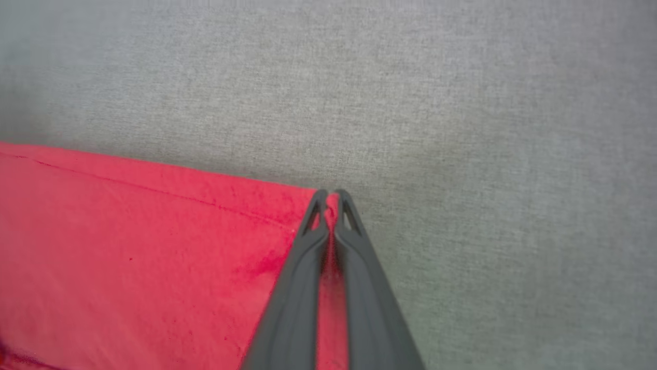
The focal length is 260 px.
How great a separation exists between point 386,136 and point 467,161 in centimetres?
4.6

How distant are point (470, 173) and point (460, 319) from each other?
77 mm

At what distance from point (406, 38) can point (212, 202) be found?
15.7 centimetres

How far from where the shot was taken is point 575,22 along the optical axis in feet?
0.47

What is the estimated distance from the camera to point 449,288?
0.433 feet

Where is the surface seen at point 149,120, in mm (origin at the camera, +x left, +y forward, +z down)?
(127, 177, -46)

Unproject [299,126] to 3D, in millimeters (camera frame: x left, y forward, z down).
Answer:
(18, 156, -36)

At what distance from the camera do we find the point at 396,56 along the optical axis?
0.508ft

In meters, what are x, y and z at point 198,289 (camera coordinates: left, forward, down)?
(0.077, 0.148, 0.061)

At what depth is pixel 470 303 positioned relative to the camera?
130 millimetres

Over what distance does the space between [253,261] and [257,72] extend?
12.1 cm

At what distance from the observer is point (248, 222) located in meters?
0.15

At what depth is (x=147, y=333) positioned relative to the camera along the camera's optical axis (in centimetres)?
15.0

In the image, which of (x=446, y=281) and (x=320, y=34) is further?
(x=320, y=34)

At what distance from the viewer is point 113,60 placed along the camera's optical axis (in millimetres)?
194

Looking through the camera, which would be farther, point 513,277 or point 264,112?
point 264,112

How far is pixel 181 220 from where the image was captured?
15.7 centimetres

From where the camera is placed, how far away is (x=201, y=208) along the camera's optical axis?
15.5cm

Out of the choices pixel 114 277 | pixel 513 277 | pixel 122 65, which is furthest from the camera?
pixel 122 65

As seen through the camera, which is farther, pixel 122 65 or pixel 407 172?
pixel 122 65

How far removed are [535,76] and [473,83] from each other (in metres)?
0.04

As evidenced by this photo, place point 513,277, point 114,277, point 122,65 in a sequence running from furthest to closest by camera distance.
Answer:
point 122,65 > point 114,277 > point 513,277

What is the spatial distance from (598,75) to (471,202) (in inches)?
4.15
